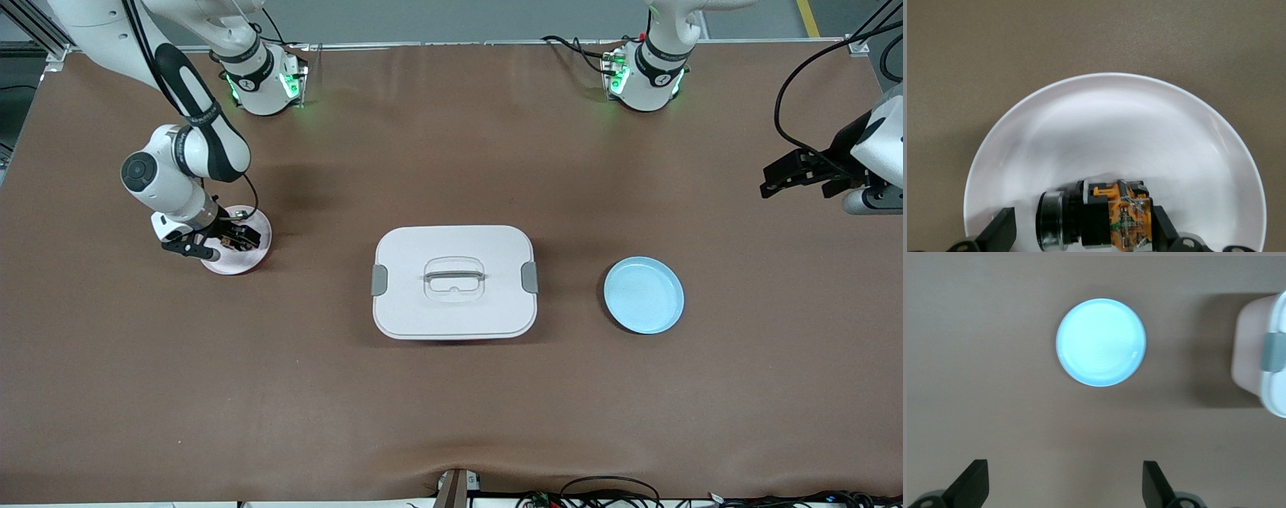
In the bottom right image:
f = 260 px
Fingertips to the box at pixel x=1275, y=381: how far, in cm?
44.0
